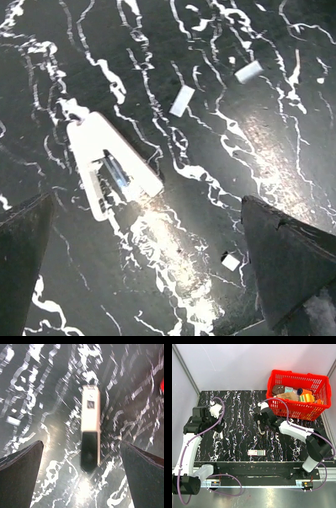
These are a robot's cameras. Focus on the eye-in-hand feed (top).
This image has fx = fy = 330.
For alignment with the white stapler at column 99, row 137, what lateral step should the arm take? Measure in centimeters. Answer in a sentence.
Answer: The side-to-side move that centers the gripper on the white stapler at column 99, row 137 is 4.8 cm to the left.
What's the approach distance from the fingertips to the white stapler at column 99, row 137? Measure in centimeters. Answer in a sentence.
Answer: Measured along the approach axis, the fingertips are short of the white stapler at column 99, row 137 by 14.7 cm.
